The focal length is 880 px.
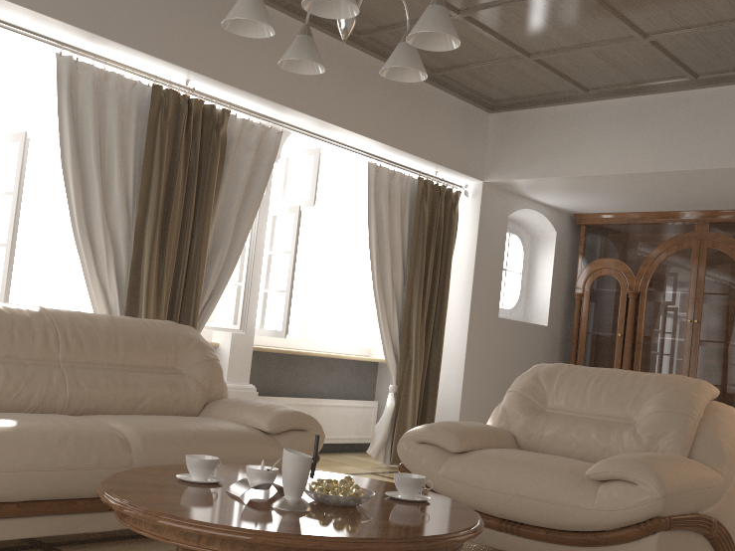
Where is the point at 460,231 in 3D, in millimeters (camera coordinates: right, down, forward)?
(759, -358, 7174)

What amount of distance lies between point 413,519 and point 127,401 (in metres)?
1.85

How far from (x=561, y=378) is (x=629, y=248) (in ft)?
12.3

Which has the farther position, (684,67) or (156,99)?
(684,67)

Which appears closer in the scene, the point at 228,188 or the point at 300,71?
the point at 300,71

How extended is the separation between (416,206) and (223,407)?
116 inches

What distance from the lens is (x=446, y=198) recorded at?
695 cm

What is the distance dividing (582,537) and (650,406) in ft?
2.62

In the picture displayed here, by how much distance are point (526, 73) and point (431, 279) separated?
170 cm

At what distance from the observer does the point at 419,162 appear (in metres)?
6.66

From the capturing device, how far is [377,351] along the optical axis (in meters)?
7.59

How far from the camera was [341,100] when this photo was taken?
5.86m

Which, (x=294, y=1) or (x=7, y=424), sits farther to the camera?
(x=294, y=1)

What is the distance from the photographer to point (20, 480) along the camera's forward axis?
297 centimetres

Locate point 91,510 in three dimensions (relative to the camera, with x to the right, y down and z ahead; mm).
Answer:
(-1011, 863, 3215)

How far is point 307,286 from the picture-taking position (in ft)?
23.2

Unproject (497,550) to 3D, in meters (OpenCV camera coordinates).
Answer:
(0.60, 1.28, 4.05)

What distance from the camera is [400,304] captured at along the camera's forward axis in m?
6.65

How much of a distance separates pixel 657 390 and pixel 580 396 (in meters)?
0.37

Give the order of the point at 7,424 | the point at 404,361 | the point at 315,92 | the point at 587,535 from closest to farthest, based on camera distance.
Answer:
the point at 7,424
the point at 587,535
the point at 315,92
the point at 404,361

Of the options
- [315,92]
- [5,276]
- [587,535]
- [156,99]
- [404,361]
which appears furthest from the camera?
[404,361]

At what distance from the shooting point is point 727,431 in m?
3.87

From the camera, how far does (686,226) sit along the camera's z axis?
7.42 meters
